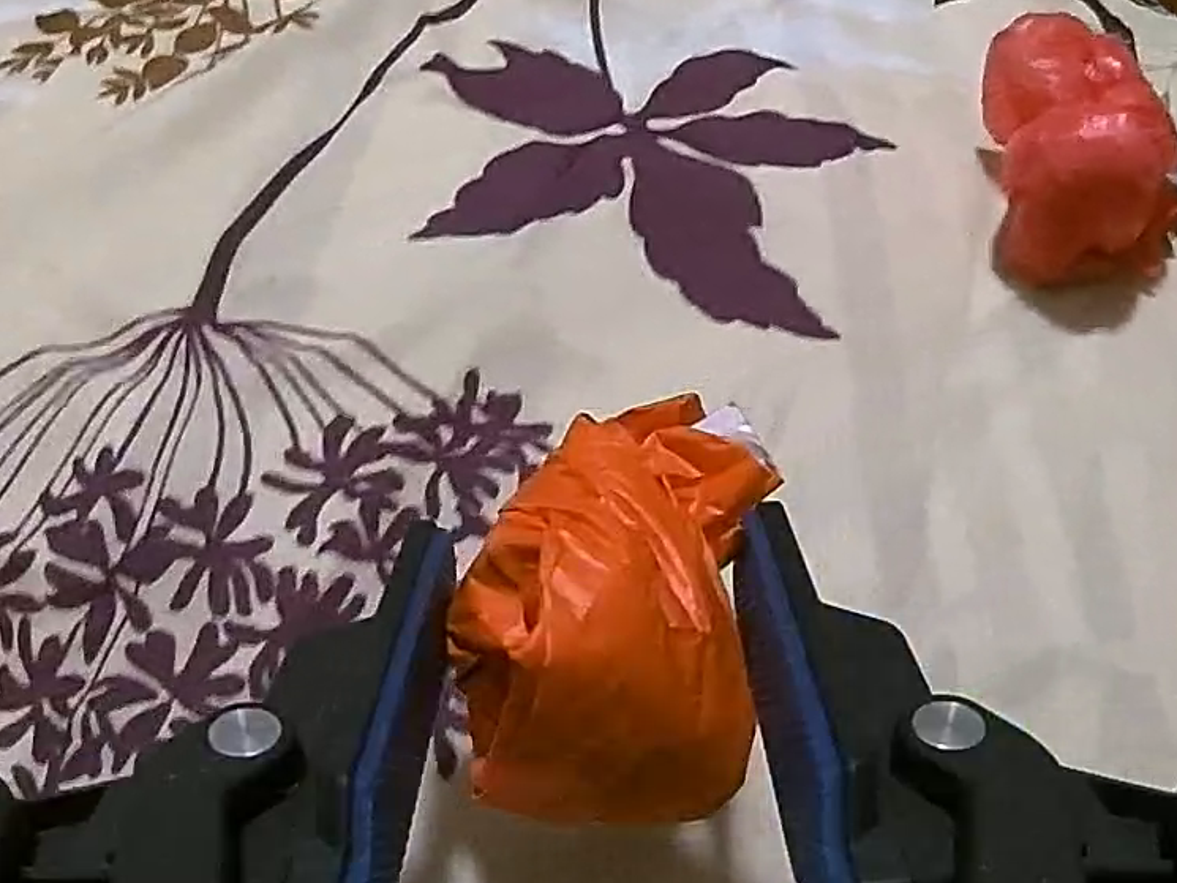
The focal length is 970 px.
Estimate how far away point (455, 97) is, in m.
0.27
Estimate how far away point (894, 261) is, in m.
0.22
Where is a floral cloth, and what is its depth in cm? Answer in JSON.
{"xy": [29, 346], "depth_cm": 19.6}
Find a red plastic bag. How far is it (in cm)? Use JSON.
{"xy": [1092, 154], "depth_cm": 20.0}
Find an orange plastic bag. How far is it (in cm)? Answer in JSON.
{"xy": [591, 624], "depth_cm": 9.5}
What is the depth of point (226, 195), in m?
0.24
